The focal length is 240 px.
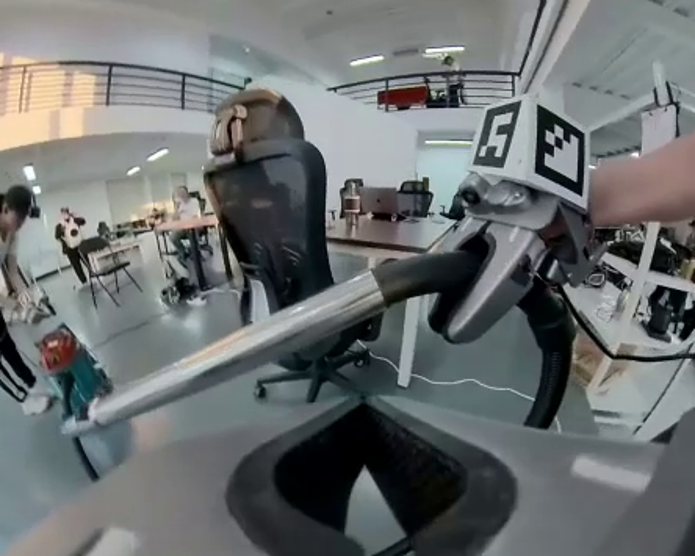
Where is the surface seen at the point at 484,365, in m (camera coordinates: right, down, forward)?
(0.832, 0.540, 1.265)

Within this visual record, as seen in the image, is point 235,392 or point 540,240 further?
point 235,392

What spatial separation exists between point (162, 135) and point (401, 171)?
4.62m

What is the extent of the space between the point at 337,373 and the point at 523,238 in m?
1.09

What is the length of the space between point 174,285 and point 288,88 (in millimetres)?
4368

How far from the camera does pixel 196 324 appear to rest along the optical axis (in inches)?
71.72

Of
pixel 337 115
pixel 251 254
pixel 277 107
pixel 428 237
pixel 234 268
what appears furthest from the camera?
pixel 337 115

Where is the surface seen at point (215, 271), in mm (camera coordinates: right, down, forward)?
(-1863, -89, 3114)

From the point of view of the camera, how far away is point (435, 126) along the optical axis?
168.98 inches

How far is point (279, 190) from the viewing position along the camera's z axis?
1.781 feet

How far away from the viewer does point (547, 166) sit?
0.11 m

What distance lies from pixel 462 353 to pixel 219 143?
161.0 centimetres

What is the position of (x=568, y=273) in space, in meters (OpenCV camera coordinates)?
(0.175, -0.004, 0.144)

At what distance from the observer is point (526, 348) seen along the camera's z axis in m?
1.35

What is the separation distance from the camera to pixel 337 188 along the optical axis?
4280 mm

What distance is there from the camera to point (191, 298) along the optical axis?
88.74 inches

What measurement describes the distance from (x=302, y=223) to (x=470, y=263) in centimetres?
45.1

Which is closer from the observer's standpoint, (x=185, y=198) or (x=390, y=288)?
(x=390, y=288)

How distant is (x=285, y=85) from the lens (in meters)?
4.03

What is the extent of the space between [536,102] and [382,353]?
147.2cm

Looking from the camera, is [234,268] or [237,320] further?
[234,268]

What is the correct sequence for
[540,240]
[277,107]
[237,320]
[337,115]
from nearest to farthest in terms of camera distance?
[540,240] < [277,107] < [237,320] < [337,115]

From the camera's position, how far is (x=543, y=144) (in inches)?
4.20
